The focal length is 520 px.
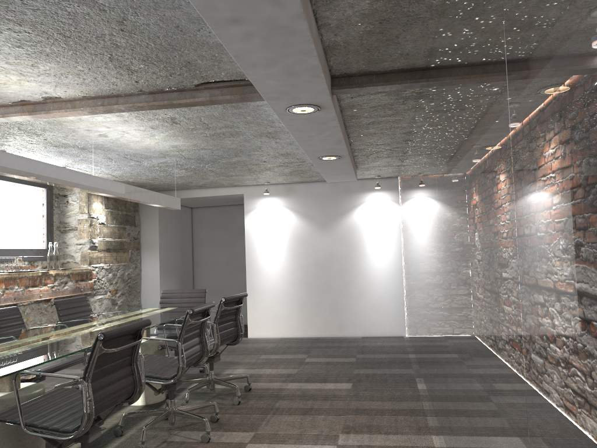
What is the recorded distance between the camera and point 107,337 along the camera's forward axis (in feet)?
7.49

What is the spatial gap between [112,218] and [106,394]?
4728 mm

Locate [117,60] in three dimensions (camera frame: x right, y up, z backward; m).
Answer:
(-0.91, 0.82, -2.60)

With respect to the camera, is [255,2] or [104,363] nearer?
[255,2]

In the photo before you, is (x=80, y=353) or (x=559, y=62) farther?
(x=80, y=353)

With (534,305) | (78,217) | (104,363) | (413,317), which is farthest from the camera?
(78,217)

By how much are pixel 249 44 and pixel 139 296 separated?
602cm

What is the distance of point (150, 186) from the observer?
709cm

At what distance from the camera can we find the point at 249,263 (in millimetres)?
7306

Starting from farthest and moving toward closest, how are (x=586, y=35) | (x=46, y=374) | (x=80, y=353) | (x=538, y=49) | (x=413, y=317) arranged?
(x=413, y=317)
(x=80, y=353)
(x=46, y=374)
(x=538, y=49)
(x=586, y=35)

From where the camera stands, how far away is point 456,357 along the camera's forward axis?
217cm

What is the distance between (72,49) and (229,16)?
1.00m

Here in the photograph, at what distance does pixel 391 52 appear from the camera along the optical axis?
2.61 m

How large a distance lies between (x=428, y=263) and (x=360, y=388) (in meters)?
1.62

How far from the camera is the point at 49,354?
2472 mm

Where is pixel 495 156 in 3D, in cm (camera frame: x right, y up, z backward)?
(50, 17, -131)

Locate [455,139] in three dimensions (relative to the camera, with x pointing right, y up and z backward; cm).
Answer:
(59, 32, -195)

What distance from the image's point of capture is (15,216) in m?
5.55

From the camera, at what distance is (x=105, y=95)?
313 centimetres

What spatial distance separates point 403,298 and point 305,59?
5.14 metres

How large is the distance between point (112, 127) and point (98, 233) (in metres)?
2.89

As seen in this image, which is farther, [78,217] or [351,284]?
[351,284]

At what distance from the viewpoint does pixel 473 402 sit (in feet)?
5.92
